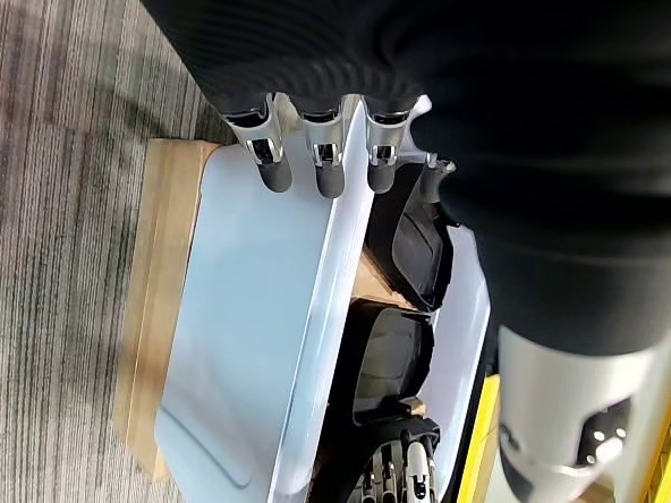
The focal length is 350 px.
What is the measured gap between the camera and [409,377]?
467mm

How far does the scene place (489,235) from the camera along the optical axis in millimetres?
62

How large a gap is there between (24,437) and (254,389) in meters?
0.36

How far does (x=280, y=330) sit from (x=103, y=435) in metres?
0.41

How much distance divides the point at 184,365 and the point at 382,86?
17.42 inches

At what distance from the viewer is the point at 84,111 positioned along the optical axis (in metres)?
0.44

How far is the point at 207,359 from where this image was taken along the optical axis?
40.5cm

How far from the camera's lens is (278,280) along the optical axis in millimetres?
331

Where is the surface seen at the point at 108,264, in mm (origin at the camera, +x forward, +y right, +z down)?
(485, -302, 18)

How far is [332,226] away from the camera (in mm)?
280

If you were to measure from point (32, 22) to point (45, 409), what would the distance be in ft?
1.50

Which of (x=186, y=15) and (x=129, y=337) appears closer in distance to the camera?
(x=186, y=15)

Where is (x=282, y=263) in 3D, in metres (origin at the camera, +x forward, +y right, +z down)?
(0.330, -0.049, 0.011)

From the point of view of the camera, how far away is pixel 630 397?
6.0 centimetres

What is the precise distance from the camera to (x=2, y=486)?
44.7 centimetres

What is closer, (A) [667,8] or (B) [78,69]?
(A) [667,8]

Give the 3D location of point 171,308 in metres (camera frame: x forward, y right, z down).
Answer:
(0.485, -0.220, 0.078)

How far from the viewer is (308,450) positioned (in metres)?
0.27

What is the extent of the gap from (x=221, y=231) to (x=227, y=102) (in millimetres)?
328

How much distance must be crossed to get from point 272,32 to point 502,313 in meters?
0.07

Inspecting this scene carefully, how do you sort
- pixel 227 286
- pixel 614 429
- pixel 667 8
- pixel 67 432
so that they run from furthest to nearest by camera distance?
pixel 67 432 → pixel 227 286 → pixel 614 429 → pixel 667 8

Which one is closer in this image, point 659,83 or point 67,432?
point 659,83

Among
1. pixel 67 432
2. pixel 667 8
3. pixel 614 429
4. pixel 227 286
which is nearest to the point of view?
pixel 667 8
